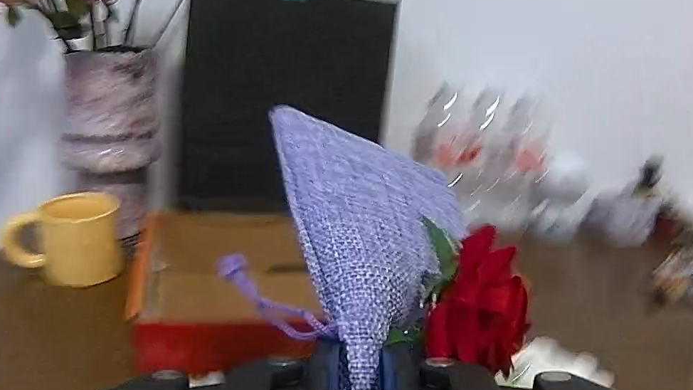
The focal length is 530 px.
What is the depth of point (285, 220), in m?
0.59
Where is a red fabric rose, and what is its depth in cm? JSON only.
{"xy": [484, 285], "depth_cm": 13.1}
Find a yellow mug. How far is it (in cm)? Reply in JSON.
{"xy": [81, 253], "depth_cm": 49.9}
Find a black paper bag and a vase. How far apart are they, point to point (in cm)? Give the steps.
Black paper bag: pixel (259, 47), depth ≈ 59.8 cm
Vase: pixel (109, 146), depth ≈ 58.4 cm
Offset across the image ≈ 21.5 cm
Depth offset = 59.8 - 58.4 = 1.4 cm
Distance = √(offset across the image² + depth offset²) = √(21.5² + 1.4²) = 21.5 cm
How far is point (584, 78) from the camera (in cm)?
82.4
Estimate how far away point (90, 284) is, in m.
0.52
